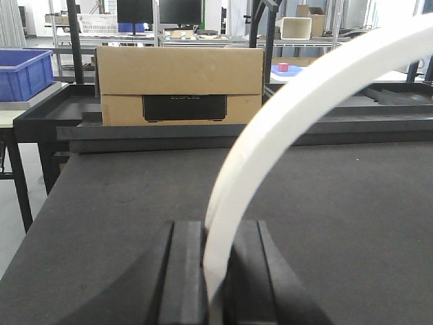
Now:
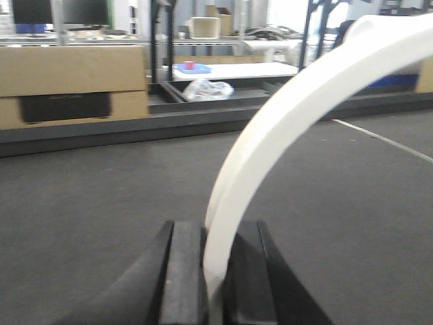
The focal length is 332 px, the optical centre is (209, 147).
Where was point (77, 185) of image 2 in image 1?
[196, 186]
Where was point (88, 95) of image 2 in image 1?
[206, 97]
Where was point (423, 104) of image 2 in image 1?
out of view
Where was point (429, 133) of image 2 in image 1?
out of view
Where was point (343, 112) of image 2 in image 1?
out of view
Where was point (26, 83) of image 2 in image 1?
[153, 83]
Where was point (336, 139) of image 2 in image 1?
out of view
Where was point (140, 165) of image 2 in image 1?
hidden
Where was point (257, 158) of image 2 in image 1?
moved
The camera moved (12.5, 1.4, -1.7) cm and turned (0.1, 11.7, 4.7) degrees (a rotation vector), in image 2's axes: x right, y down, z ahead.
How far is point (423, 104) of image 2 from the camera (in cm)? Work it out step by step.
Same point in image 1: out of view, so can't triangulate
Estimated depth ≈ 141.8 cm
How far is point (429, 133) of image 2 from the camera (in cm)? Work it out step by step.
Same point in image 1: out of view, so can't triangulate
Estimated depth ≈ 115.6 cm
